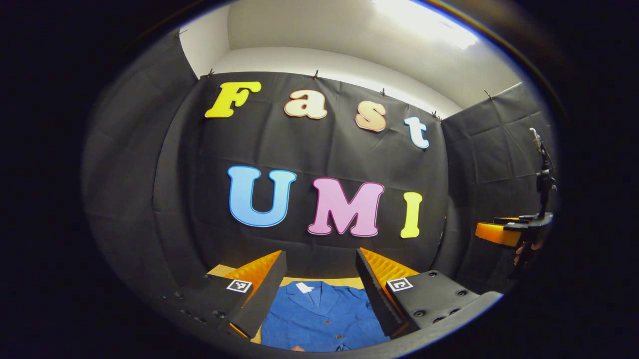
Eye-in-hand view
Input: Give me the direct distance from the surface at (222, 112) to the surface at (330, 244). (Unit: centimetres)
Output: 100.7
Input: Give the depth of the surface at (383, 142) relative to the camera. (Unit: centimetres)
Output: 80.9
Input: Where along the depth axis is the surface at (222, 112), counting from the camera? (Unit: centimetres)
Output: 70.2
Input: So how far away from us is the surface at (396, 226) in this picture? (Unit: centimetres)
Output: 78.6
